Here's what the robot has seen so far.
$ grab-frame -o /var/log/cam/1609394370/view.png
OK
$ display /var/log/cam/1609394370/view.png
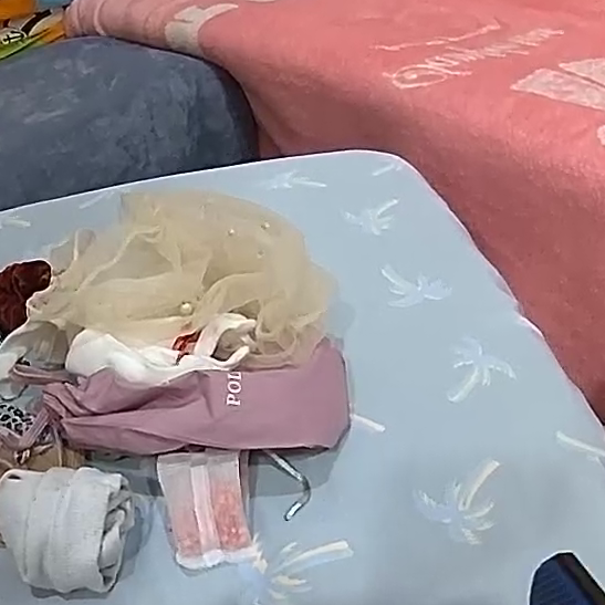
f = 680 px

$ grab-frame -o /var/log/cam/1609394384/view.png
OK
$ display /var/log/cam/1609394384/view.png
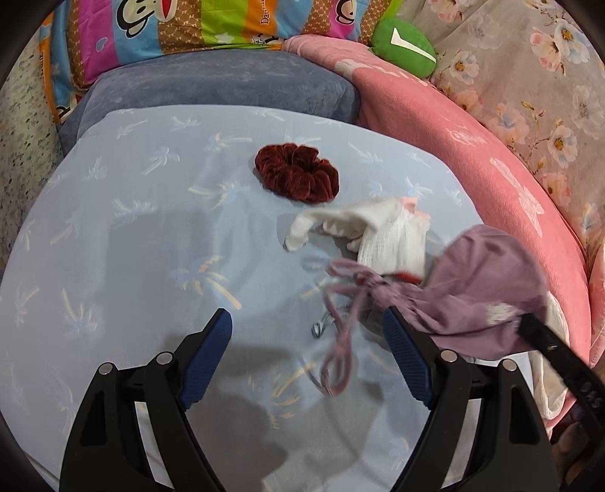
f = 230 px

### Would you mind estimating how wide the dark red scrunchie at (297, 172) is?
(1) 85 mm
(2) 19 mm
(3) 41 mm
(1) 85 mm

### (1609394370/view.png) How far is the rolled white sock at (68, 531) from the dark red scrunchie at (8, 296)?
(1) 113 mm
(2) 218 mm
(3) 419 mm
(2) 218 mm

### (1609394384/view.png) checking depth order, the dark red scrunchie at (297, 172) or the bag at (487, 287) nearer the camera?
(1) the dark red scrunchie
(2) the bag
(2) the bag

